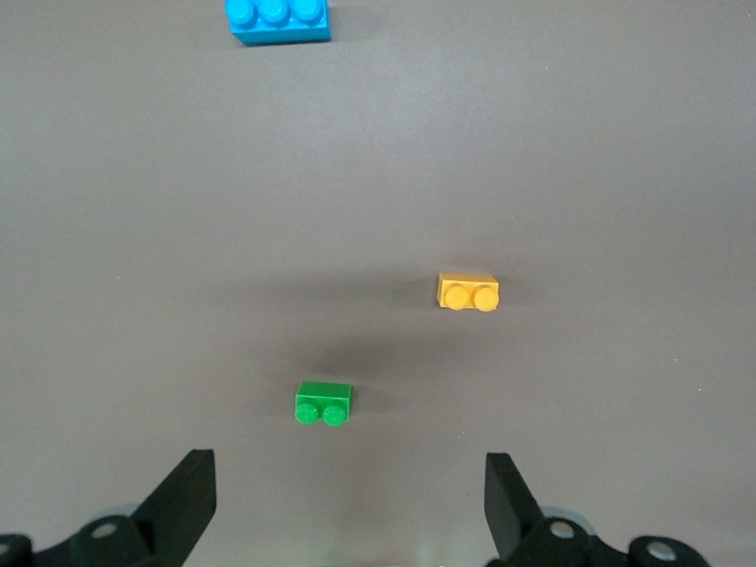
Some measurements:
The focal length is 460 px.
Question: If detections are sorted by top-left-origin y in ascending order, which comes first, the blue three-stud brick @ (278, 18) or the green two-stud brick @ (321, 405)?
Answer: The blue three-stud brick

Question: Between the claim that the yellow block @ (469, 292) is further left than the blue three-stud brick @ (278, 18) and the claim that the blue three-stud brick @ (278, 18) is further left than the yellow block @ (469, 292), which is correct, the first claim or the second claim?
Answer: The second claim

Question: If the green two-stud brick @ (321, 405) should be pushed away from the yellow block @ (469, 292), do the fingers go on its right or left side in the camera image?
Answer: Right

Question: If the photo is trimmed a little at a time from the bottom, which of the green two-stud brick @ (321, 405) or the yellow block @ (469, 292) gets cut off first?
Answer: The green two-stud brick

